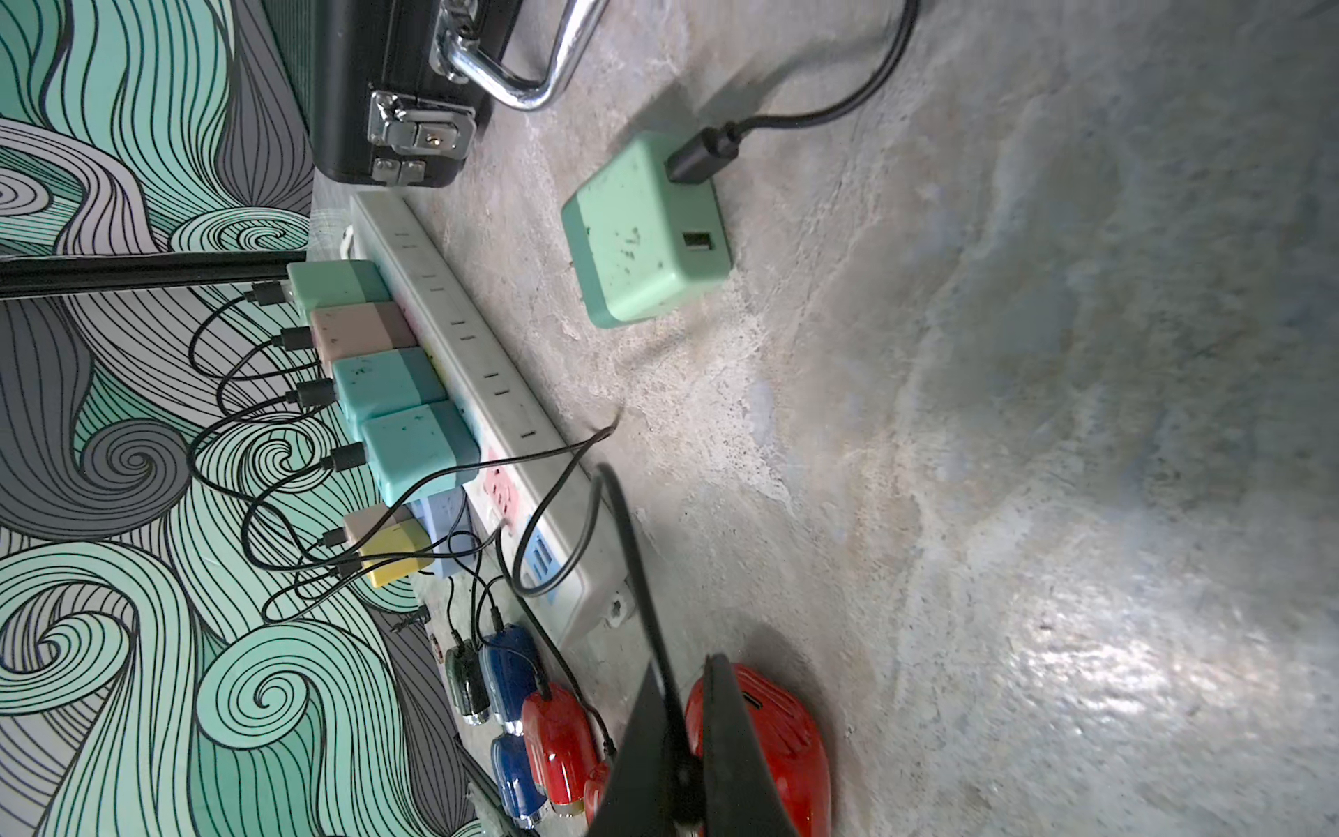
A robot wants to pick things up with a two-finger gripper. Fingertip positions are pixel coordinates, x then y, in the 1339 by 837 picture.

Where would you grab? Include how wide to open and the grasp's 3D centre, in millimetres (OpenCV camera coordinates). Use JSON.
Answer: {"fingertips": [[679, 98], [734, 324]], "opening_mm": 64, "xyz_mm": [8, -56, 140]}

